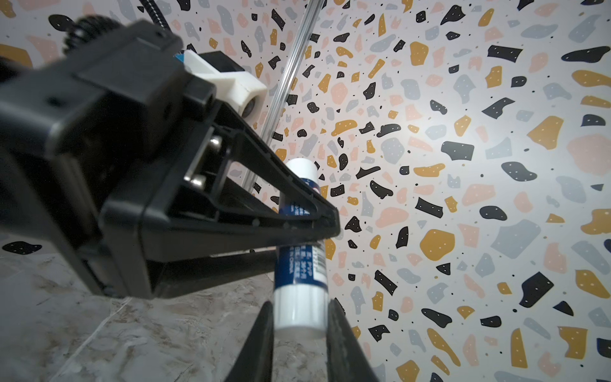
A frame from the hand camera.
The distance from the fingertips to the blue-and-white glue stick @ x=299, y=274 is 16 mm.
